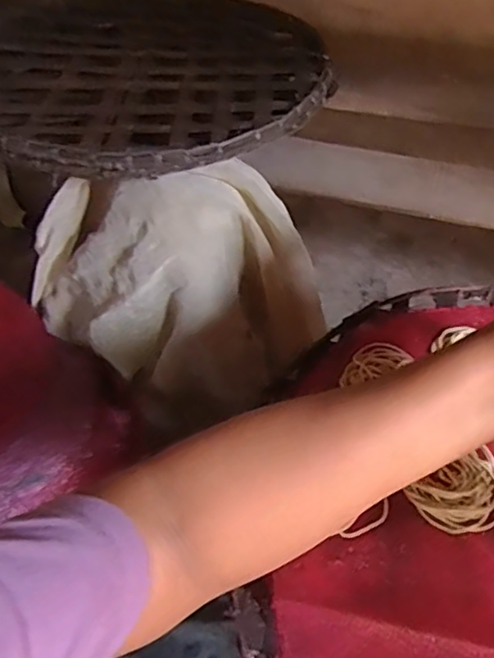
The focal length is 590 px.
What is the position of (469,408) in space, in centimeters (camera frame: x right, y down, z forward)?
(12.5, 4.4, 32.4)

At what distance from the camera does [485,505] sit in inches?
15.33

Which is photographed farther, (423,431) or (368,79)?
(368,79)

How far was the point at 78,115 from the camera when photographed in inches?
23.94

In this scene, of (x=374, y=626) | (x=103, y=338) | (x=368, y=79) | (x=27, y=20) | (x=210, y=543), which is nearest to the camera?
(x=210, y=543)

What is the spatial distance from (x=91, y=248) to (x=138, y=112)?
148mm

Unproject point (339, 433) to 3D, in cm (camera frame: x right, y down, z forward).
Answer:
(5.1, 5.6, 32.1)

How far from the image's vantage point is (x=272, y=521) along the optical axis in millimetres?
319

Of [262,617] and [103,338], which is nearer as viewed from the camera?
[262,617]

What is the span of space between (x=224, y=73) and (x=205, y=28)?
4.83 inches

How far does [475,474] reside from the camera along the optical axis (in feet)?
1.311

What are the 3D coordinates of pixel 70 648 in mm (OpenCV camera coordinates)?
(-67, 124, 252)

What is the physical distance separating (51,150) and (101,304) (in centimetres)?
17.0

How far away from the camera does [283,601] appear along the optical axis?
36.0 centimetres

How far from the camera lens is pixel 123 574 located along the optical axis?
0.275 metres

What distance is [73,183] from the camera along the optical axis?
25.28 inches

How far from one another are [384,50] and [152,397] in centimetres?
73.0

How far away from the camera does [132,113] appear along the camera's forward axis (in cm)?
59.2

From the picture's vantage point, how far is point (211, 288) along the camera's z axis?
0.609 metres

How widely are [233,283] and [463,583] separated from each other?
357mm

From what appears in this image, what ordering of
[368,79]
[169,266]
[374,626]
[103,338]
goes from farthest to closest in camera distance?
[368,79]
[103,338]
[169,266]
[374,626]

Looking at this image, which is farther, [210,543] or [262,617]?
[262,617]

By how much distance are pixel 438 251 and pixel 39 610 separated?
976mm
